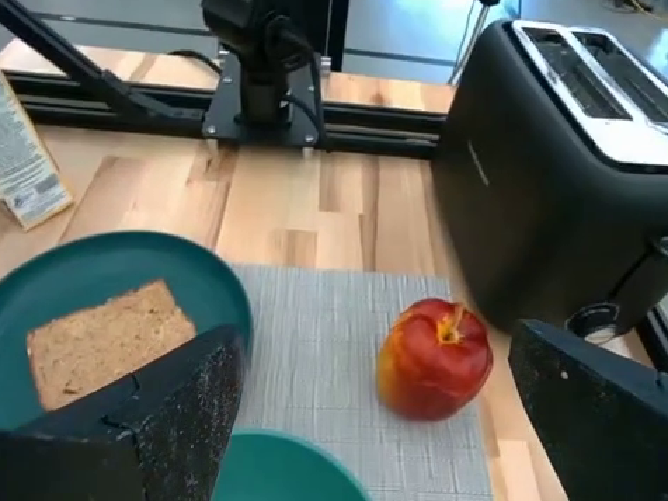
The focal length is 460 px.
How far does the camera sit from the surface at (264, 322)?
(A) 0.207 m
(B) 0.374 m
B
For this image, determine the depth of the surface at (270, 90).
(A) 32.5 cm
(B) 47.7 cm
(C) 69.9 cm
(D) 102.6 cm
B
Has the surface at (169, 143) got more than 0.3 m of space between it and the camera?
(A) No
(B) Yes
B
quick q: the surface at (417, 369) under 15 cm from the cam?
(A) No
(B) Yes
A
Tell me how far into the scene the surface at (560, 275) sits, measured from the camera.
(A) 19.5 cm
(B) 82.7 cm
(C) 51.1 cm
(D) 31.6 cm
D
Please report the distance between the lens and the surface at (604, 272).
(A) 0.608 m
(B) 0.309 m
B
